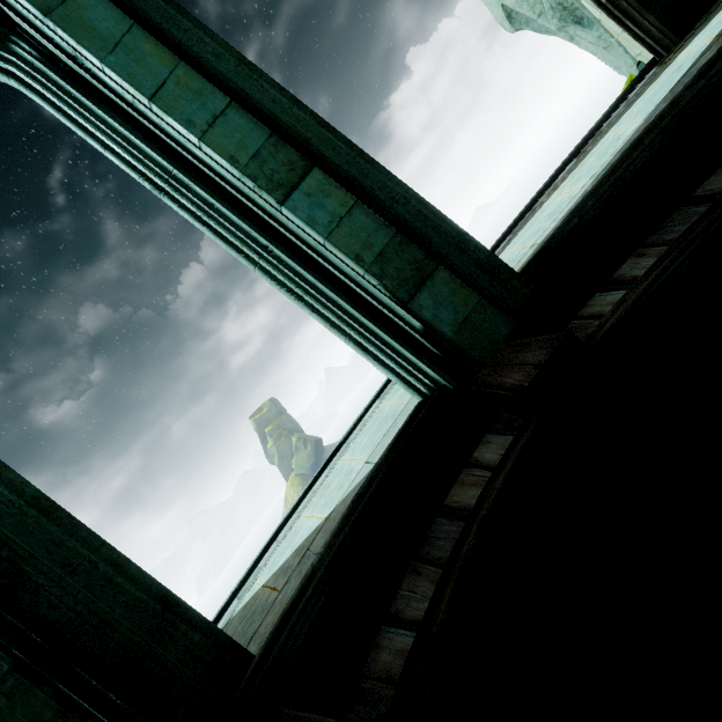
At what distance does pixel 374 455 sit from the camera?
3722 mm

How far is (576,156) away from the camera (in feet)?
18.8

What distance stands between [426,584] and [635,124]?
459 centimetres

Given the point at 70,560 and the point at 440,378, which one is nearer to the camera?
the point at 70,560

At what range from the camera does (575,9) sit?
262 inches

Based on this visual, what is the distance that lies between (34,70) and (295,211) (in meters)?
2.65

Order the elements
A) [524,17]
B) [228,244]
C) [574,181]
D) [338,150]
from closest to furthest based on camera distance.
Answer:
[338,150]
[228,244]
[574,181]
[524,17]

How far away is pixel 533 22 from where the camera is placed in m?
8.26

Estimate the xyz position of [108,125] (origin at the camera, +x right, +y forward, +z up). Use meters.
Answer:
(-2.13, 3.14, 1.99)

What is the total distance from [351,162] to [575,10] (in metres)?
7.18

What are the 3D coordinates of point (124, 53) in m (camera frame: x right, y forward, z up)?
(-1.74, 2.74, 2.27)

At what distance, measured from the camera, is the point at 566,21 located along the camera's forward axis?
6.88 meters

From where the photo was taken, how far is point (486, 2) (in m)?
8.75

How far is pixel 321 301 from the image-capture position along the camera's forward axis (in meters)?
3.17

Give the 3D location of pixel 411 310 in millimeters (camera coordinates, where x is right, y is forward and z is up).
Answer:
(384, 2804, 382)

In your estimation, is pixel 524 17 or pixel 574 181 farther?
pixel 524 17

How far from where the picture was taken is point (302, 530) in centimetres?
435

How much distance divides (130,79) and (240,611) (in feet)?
17.2

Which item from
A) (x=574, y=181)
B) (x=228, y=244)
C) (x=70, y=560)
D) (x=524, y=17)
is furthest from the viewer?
(x=524, y=17)

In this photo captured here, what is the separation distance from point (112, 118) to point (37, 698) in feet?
12.6

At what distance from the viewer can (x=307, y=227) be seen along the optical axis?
2782mm

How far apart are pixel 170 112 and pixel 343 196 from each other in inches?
55.7

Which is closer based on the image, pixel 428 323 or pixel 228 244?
pixel 428 323
